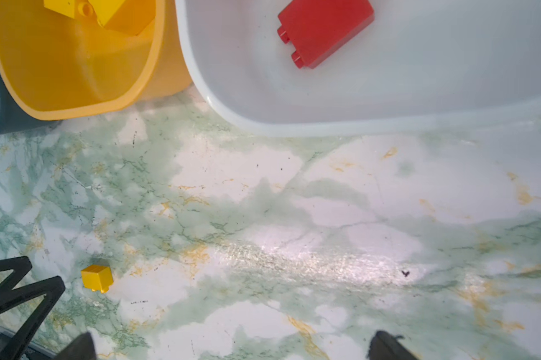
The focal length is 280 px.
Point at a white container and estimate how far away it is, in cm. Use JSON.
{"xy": [483, 46], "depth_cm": 13.0}
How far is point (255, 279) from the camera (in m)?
0.223
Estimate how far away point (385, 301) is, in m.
0.180
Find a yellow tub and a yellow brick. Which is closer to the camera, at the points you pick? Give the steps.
Yellow tub: pixel (76, 68), depth ≈ 25.0 cm
Yellow brick: pixel (95, 274), depth ≈ 30.1 cm
Compare the depths: 25.0 < 30.1
Answer: yellow tub
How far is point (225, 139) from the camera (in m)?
0.209
